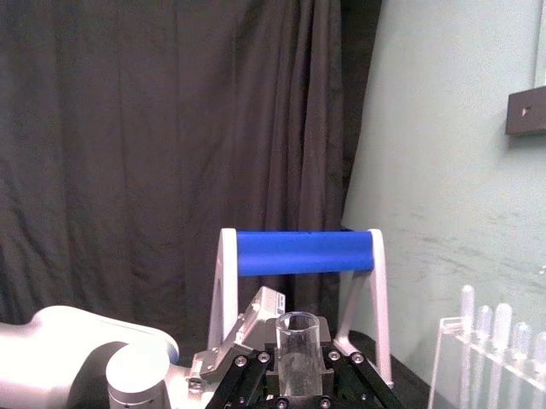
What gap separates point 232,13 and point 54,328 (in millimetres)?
1107

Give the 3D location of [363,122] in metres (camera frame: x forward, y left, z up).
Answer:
(1.323, -0.345, 0.347)

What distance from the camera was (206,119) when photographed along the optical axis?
3.773ft

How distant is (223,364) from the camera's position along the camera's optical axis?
31.5 cm

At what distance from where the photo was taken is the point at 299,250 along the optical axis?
562mm

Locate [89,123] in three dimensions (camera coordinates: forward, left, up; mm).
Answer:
(1121, 630, 293)

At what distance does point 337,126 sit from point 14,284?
119.3 centimetres

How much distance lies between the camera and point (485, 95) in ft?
2.684

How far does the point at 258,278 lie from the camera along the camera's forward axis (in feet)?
3.569

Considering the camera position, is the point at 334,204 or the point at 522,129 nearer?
the point at 522,129

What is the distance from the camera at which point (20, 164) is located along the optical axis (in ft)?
3.664

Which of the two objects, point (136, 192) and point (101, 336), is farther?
point (136, 192)

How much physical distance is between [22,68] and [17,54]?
0.048 m

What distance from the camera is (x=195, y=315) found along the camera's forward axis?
1189 millimetres

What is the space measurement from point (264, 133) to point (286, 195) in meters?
0.228

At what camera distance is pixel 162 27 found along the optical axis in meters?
1.121

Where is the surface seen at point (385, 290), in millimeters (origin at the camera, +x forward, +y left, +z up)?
(609, -198, -148)

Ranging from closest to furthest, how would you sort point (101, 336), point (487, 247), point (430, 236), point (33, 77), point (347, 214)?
point (101, 336) < point (487, 247) < point (430, 236) < point (33, 77) < point (347, 214)

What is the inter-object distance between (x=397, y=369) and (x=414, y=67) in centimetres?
88.5

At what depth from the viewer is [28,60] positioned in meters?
1.097

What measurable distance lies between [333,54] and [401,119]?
1.150 ft

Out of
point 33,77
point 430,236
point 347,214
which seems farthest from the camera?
point 347,214

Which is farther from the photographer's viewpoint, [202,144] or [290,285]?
[202,144]
